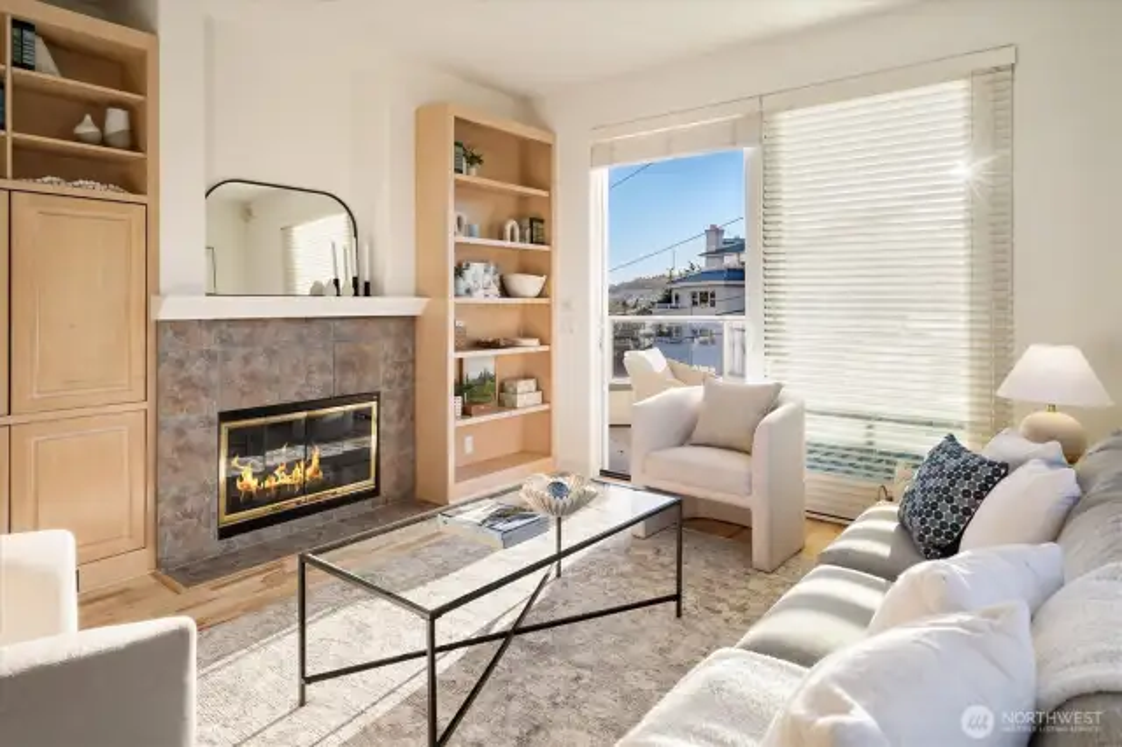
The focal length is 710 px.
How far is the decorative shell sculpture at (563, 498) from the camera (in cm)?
267.4
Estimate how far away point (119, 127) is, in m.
3.191
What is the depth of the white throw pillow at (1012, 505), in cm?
184.7
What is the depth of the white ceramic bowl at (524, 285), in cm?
497.3
